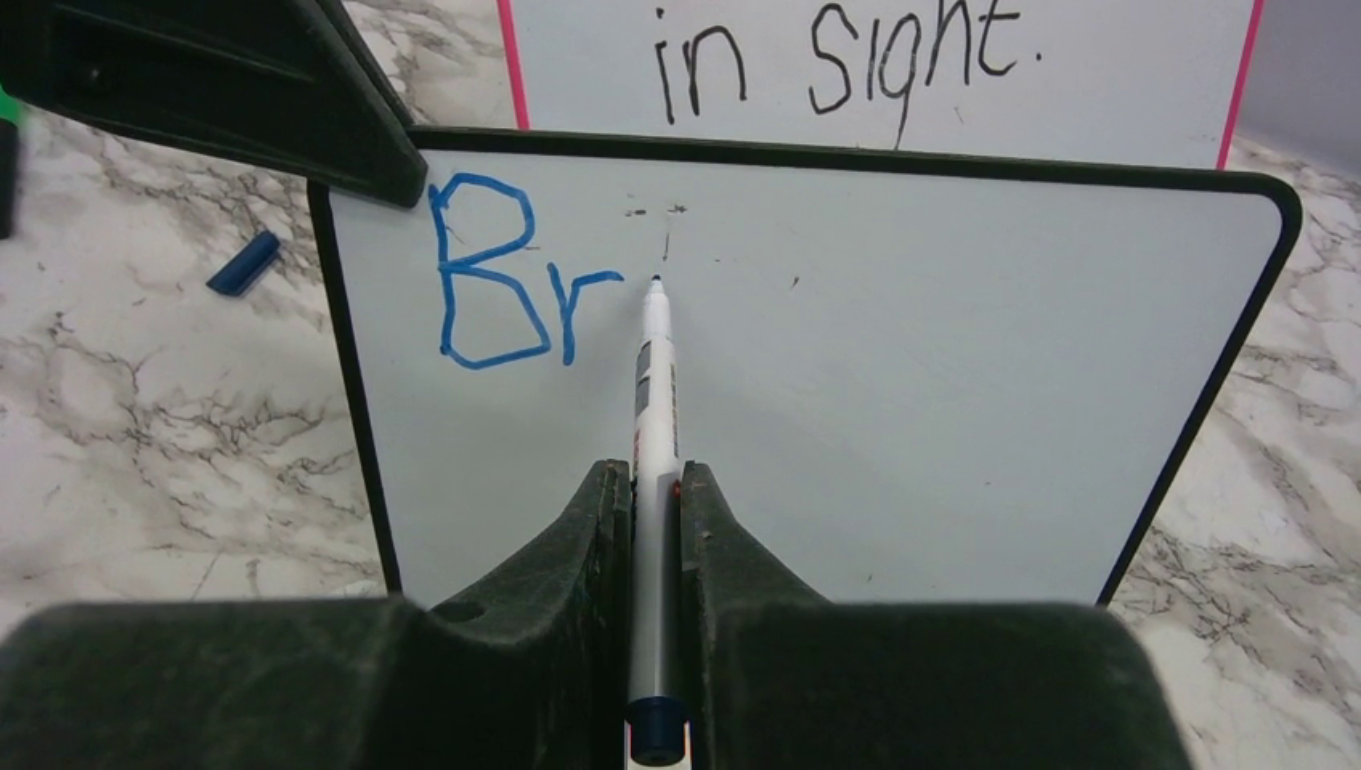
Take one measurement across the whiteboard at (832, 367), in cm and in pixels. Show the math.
Physical size ≈ 29.8 cm
Endpoints: (344, 367), (1228, 367)
Apparent size = 1228 - 344 = 884 px
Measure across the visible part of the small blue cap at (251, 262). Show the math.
Physical size ≈ 4.1 cm
Endpoints: (220, 292), (277, 239)
Apparent size = √((277 - 220)² + (292 - 239)²) = 78 px
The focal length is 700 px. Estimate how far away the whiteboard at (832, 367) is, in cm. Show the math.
Distance from the camera = focal length × physical size / apparent size = 700 × 29.8 / 884 = 23.6 cm
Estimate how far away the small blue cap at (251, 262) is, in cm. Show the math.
Distance from the camera = focal length × physical size / apparent size = 700 × 4.1 / 78 = 36.8 cm
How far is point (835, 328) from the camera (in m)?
0.223
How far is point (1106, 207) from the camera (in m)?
0.208
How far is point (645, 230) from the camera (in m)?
0.203
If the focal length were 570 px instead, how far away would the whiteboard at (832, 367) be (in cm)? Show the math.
Distance from the camera = focal length × physical size / apparent size = 570 × 29.8 / 884 = 19.2 cm
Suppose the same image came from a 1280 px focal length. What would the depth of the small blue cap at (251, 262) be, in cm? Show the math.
Distance from the camera = focal length × physical size / apparent size = 1280 × 4.1 / 78 = 67.3 cm
